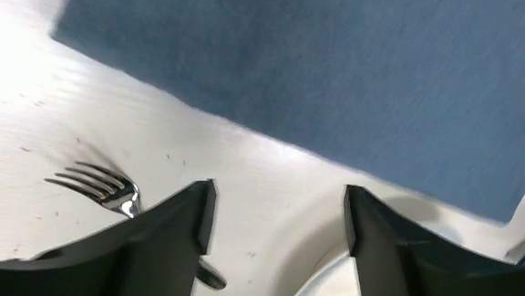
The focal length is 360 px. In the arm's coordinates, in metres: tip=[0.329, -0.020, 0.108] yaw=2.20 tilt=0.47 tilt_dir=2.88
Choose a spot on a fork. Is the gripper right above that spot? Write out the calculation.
Fork: pixel (108, 188)
Where the gripper would land: (228, 101)
Offset right in the picture ~ -0.082 m
Offset up in the picture ~ -0.049 m
Picture right, in the arm's axes = (cos(yaw), sin(yaw)) = (cos(2.20), sin(2.20)) = (-0.589, 0.808)
Picture up, in the arm's axes = (-sin(yaw), cos(yaw)) = (-0.808, -0.589)
Move = offset right * picture right + offset up * picture up = -0.082 * (-0.589, 0.808) + (-0.049) * (-0.808, -0.589) = (0.088, -0.037) m
New position = tip + move = (0.329, -0.020) + (0.088, -0.037) = (0.417, -0.057) m
Distance to move = sqrt(0.088**2 + (-0.037)**2) = 0.095 m
Lined up (within 0.02 m)? 0.095 >= 0.02, so no
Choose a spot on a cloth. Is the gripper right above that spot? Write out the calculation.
Cloth: pixel (412, 56)
Where the gripper would land: (228, 101)
Offset right in the picture ~ 0.132 m
Offset up in the picture ~ 0.013 m
Picture right, in the arm's axes = (cos(yaw), sin(yaw)) = (cos(2.20), sin(2.20)) = (-0.589, 0.808)
Picture up, in the arm's axes = (-sin(yaw), cos(yaw)) = (-0.808, -0.589)
Move = offset right * picture right + offset up * picture up = 0.132 * (-0.589, 0.808) + 0.013 * (-0.808, -0.589) = (-0.088, 0.099) m
New position = tip + move = (0.329, -0.020) + (-0.088, 0.099) = (0.241, 0.079) m
Distance to move = sqrt((-0.088)**2 + 0.099**2) = 0.132 m
Lined up (within 0.02 m)? 0.132 >= 0.02, so no
